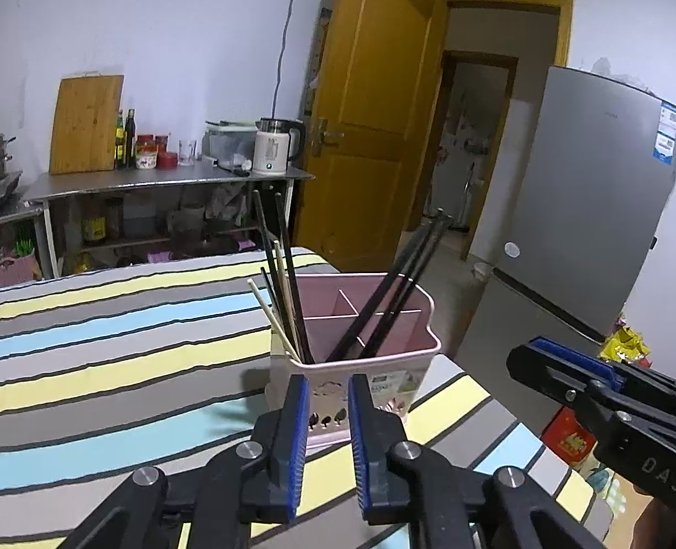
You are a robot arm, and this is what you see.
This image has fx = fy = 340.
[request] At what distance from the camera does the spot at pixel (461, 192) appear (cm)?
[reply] 388.3 centimeters
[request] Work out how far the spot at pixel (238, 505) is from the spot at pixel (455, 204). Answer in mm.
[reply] 4187 millimeters
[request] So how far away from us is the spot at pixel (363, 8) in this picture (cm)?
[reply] 125.5 centimeters
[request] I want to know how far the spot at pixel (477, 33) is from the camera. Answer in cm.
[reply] 238.4 centimeters
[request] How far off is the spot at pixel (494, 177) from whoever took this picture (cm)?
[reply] 272.2 centimeters
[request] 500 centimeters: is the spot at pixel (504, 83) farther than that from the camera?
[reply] no
